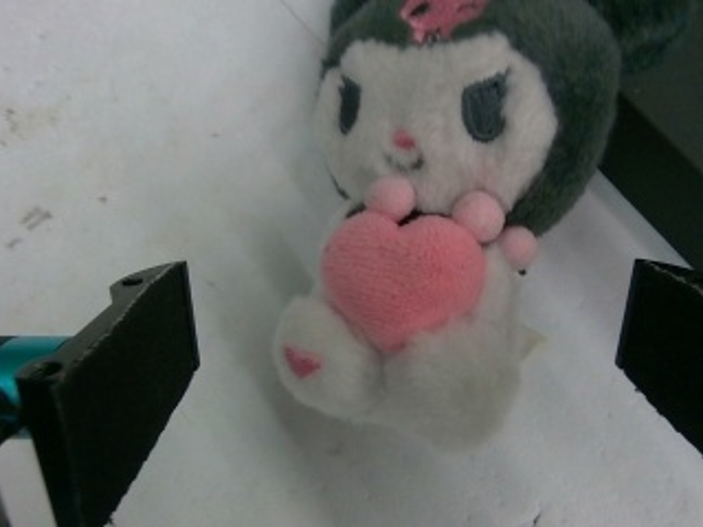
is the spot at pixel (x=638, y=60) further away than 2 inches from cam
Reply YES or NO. YES
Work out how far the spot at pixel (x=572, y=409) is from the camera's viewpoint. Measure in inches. approx. 5.1 inches
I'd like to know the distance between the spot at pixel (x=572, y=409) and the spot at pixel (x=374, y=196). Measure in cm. approx. 8.6 centimetres
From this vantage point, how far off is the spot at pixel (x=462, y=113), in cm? approx. 8.6 centimetres
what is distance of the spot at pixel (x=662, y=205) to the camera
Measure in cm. approx. 12.6 centimetres
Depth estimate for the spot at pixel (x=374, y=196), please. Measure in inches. approx. 3.6 inches
